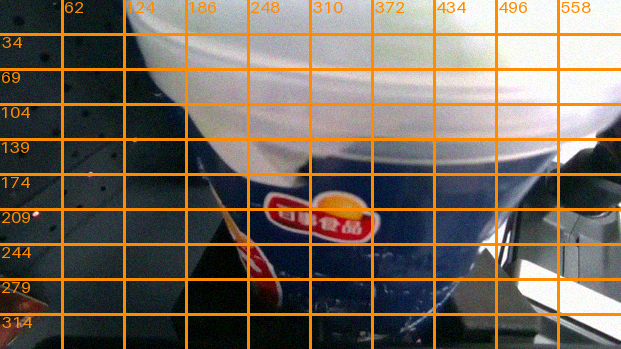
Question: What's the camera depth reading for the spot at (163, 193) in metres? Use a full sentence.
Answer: The spot at (163, 193) has a depth from the camera of 0.312 m.

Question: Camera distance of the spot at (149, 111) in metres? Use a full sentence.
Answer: The spot at (149, 111) is at a depth of 0.301 m.

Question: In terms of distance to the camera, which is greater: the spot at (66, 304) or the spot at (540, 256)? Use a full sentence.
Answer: When the spot at (66, 304) and the spot at (540, 256) are compared by camera distance, the farther is the spot at (540, 256).

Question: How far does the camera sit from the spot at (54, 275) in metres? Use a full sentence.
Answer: The camera sees the spot at (54, 275) at a depth of 0.254 m.

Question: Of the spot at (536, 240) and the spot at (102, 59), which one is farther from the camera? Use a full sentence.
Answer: Given the spot at (102, 59) and the spot at (536, 240), the farther one from the lens is the spot at (536, 240).

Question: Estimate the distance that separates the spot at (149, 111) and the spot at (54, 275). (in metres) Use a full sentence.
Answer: The actual distance between the spot at (149, 111) and the spot at (54, 275) is close to 0.159 m.

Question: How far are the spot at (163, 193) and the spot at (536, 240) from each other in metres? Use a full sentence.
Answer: The segment joining the spot at (163, 193) and the spot at (536, 240) has a length of 0.458 m.

